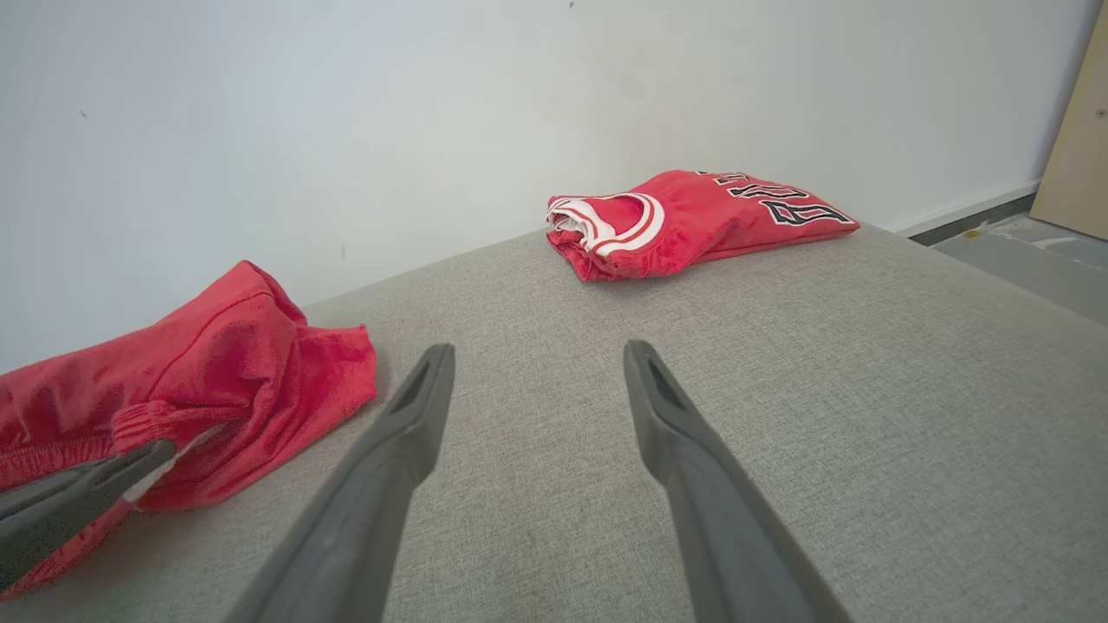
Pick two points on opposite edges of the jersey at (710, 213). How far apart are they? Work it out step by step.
Physical span ≈ 20.8 cm
Edge pixels: (555, 248), (808, 192)
Apparent span = sqrt((808 - 555)^2 + (248 - 192)^2) = 259 px
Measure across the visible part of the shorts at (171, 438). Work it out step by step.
Physical span ≈ 9.8 cm
Edge pixels: (122, 336), (203, 505)
Apparent span = sqrt((203 - 122)^2 + (505 - 336)^2) = 187 px
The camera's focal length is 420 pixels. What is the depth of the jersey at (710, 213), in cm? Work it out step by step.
Distance = focal length * physical span / apparent span = 420 * 20.8 / 259 = 33.7 cm
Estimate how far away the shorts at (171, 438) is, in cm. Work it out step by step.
Distance = focal length * physical span / apparent span = 420 * 9.8 / 187 = 22.0 cm
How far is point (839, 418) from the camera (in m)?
0.184
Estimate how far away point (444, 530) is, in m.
0.184
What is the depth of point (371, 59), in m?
0.475
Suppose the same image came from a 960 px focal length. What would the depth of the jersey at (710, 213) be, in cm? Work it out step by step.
Distance = focal length * physical span / apparent span = 960 * 20.8 / 259 = 77.1 cm
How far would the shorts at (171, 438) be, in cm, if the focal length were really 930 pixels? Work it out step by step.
Distance = focal length * physical span / apparent span = 930 * 9.8 / 187 = 48.7 cm
